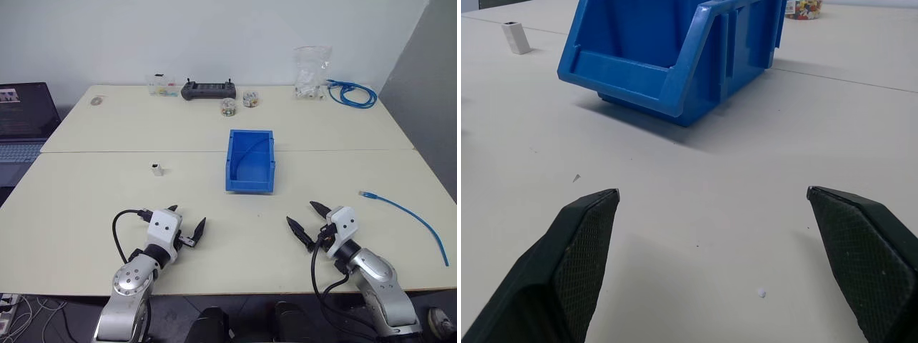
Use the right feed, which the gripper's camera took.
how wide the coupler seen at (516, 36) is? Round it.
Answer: I'd put it at 1 inch.
